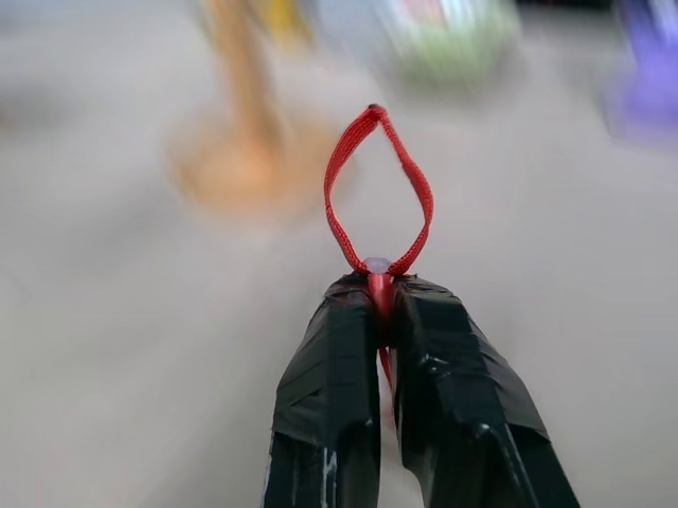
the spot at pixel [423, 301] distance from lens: 3.0 in
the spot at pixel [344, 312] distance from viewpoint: 3.0 in
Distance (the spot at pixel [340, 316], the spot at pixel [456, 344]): 0.8 in
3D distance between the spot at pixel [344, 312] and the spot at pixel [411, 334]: 0.5 in
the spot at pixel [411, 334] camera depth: 2.7 in
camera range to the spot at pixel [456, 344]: 2.6 in
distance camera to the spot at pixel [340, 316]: 3.0 in
